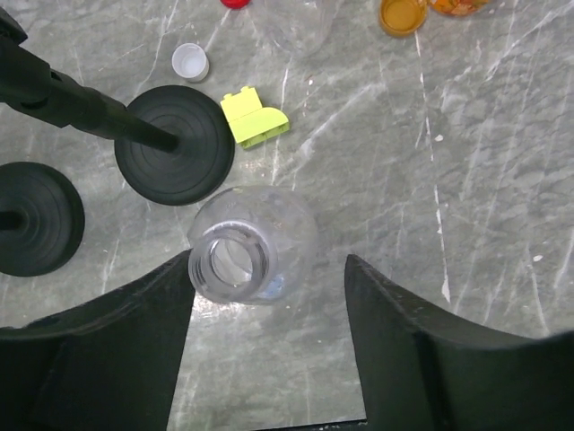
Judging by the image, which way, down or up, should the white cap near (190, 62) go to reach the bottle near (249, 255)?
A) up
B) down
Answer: B
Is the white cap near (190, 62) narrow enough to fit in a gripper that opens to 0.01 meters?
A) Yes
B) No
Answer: B
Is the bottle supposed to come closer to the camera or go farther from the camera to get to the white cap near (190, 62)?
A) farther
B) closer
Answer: A
